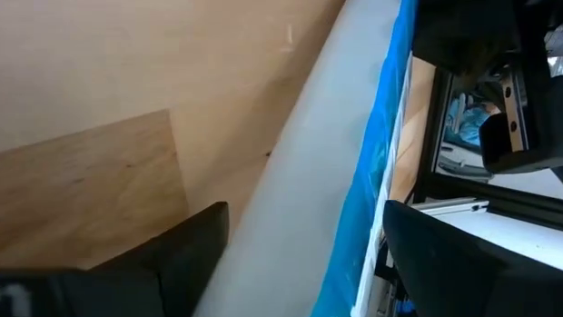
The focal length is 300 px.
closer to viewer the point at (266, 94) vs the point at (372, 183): the point at (372, 183)
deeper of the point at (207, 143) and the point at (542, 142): the point at (542, 142)
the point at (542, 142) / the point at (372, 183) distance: 110mm
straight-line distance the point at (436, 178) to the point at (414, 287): 467mm
